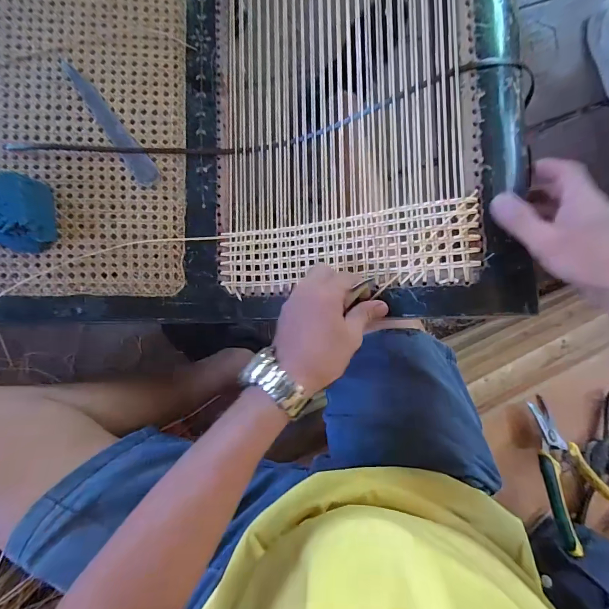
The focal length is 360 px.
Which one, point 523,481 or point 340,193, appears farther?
point 523,481

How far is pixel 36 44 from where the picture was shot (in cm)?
44.8

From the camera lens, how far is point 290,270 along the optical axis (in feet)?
1.46

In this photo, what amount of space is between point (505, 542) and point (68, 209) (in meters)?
0.60

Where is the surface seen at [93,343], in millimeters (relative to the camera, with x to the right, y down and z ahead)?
(-417, 76, 704)

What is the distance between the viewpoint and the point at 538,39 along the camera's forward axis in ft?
3.00

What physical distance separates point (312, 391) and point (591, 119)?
108.4cm

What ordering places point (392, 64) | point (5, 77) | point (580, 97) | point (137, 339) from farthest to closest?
point (580, 97) > point (137, 339) > point (5, 77) > point (392, 64)

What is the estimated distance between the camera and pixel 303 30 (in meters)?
0.45

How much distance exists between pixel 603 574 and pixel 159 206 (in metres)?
0.70

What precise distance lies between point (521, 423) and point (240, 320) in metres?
0.43

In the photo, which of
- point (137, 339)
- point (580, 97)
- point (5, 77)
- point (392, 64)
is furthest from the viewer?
point (580, 97)

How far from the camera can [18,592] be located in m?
0.45

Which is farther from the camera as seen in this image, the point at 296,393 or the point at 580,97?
the point at 580,97

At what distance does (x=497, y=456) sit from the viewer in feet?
1.73

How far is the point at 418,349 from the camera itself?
1.593 ft

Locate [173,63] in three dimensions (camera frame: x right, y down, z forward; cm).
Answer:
(-17.2, -31.7, 46.7)

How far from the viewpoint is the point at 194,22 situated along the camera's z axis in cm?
47.4

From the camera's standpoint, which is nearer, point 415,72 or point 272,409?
point 272,409

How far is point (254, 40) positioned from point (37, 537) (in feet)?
2.04

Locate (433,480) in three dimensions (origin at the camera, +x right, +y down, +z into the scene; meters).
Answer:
(0.129, 0.175, 0.355)

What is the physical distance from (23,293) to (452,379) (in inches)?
22.06

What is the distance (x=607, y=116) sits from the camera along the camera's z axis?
895mm
